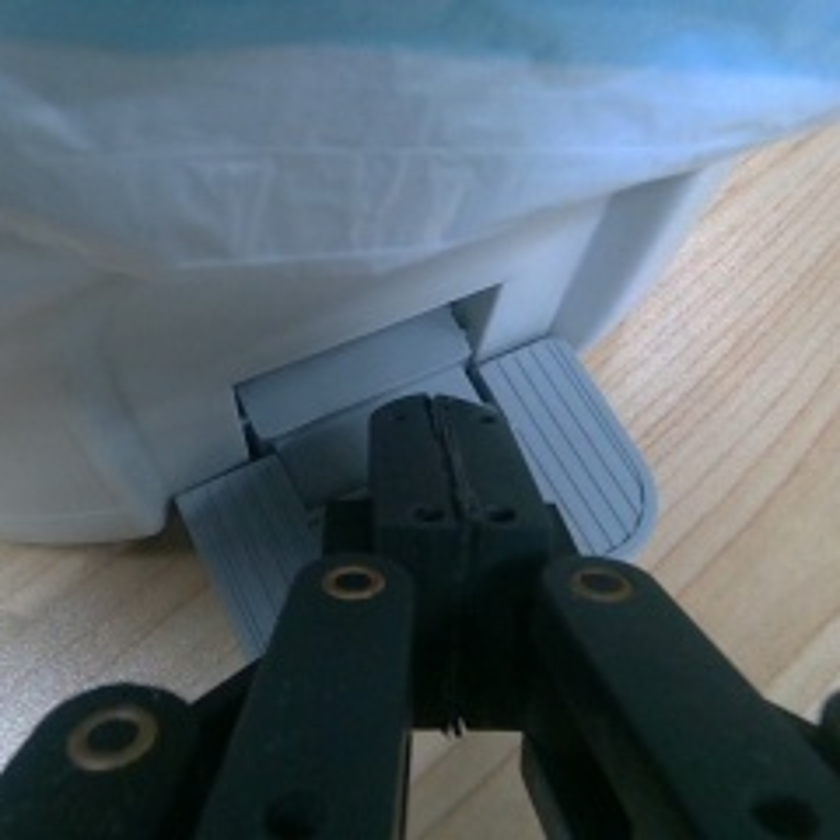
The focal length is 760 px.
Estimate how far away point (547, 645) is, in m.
0.068
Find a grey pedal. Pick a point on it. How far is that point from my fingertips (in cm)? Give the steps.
Where the fingertips would meet: pixel (418, 470), depth: about 11.4 cm
Grey pedal: pixel (586, 463), depth: about 10.0 cm
Ahead = object depth - fingertip depth = 10.0 - 11.4 = -1.4 cm
Right of the fingertips: about 2.1 cm
Down from the fingertips: about -0.2 cm
Straight-line distance = sqrt(ahead^2 + right^2 + down^2) = sqrt((-1.4)^2 + 2.1^2 + (-0.2)^2) = 2.5 cm
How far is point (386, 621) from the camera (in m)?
0.065
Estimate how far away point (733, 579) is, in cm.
12.3
